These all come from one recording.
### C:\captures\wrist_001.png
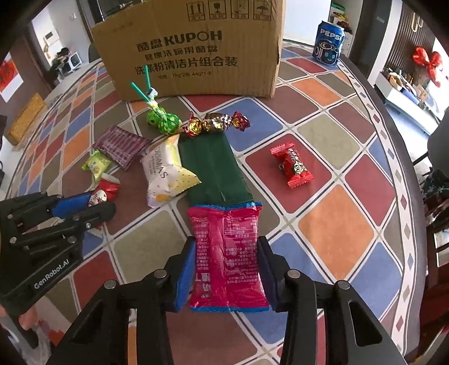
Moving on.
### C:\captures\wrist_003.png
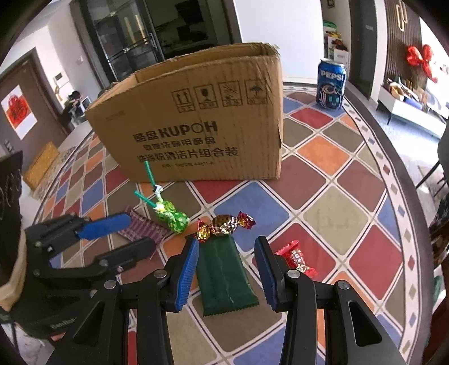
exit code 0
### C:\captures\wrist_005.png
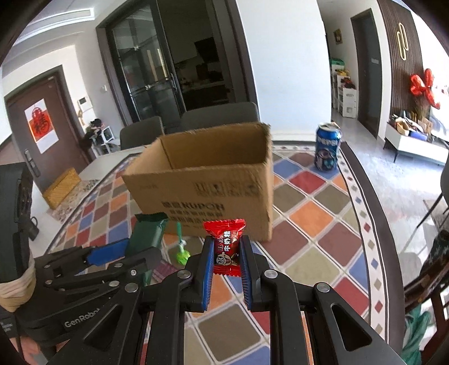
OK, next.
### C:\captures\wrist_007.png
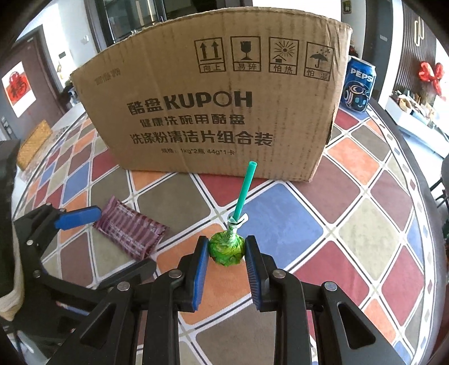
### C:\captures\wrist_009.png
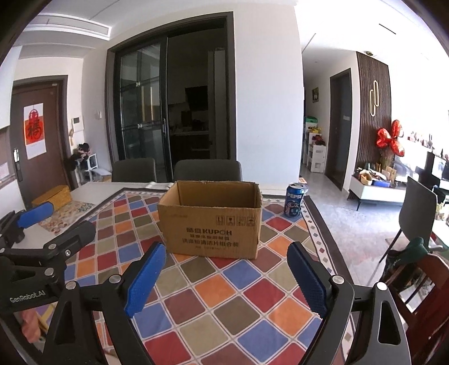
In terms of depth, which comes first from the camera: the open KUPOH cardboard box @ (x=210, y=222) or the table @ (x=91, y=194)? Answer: open KUPOH cardboard box
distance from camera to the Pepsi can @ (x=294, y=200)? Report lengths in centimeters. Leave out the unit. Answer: 54.0
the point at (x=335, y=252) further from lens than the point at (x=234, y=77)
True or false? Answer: false
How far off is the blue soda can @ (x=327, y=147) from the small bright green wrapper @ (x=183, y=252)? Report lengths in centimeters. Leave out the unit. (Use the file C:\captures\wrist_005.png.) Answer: 36.5
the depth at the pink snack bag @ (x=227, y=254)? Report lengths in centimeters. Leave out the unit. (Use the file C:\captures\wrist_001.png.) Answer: 10.3
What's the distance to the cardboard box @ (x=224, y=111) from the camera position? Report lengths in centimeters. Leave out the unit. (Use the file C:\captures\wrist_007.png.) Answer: 11.6
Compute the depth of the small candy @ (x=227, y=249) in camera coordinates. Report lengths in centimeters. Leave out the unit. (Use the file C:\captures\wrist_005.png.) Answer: 10.9
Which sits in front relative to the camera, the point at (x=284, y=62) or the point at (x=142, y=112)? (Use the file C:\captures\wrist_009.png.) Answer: point at (x=284, y=62)
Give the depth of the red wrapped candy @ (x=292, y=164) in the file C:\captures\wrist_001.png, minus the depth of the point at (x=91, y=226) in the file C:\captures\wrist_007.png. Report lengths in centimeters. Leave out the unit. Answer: -2.2
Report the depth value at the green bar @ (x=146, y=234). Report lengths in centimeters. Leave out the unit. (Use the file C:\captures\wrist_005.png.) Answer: 15.5
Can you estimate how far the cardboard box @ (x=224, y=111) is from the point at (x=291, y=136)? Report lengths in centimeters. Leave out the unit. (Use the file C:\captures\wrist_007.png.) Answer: 5.2
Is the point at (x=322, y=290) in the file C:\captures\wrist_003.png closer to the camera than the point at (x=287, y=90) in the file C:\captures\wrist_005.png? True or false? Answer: true
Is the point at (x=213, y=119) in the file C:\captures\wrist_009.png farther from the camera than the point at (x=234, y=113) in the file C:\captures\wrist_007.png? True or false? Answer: true
